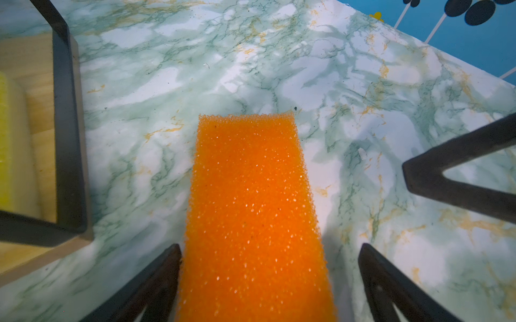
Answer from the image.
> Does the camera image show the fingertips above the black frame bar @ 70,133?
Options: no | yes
no
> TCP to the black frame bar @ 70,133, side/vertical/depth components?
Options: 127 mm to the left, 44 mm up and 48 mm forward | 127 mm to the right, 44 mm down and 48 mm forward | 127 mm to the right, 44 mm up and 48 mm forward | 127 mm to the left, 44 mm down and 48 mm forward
127 mm to the left, 44 mm up and 48 mm forward
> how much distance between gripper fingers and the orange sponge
16 mm
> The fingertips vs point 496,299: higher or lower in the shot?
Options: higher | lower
higher
